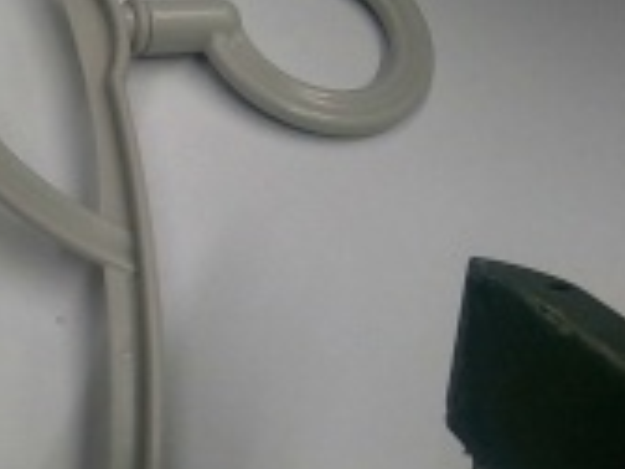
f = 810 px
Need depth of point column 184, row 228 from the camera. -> 17.7 cm.
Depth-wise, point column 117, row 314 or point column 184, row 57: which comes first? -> Point column 117, row 314.
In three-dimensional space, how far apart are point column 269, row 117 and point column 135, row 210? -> 4.7 cm.
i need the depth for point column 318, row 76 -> 21.4 cm.
